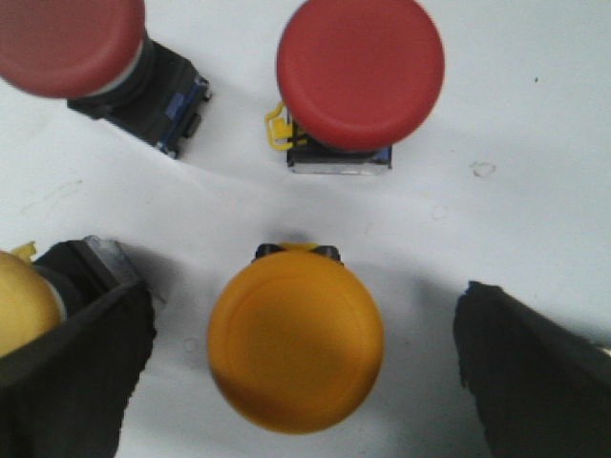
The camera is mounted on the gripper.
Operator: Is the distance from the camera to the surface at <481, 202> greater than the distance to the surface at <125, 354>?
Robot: Yes
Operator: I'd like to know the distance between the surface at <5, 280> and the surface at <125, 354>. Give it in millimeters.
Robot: Approx. 31 millimetres
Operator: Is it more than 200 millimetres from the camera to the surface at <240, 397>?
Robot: No
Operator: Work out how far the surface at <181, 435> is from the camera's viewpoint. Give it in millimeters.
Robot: Approx. 170 millimetres
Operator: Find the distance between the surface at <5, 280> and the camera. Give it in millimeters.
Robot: Approx. 101 millimetres
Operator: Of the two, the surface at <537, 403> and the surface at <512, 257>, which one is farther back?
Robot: The surface at <512, 257>
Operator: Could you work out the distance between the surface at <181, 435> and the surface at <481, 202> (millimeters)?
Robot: Approx. 139 millimetres
